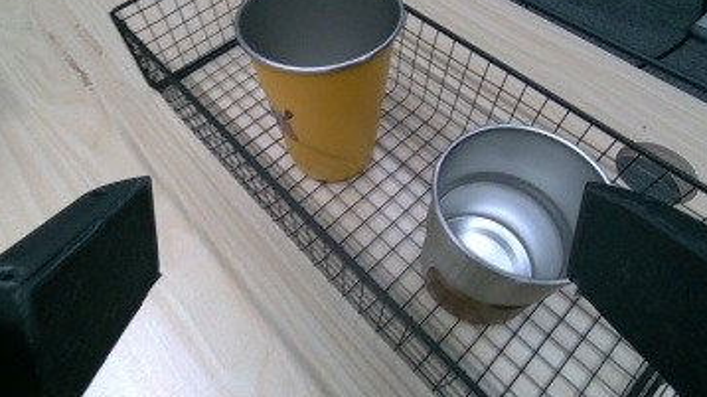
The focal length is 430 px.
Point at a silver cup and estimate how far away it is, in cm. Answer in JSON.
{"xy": [504, 216], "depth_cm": 25.2}
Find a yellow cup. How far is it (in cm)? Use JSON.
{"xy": [326, 72], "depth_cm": 19.1}
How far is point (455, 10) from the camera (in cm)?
39.0
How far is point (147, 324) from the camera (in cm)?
24.6
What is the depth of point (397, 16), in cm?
21.5
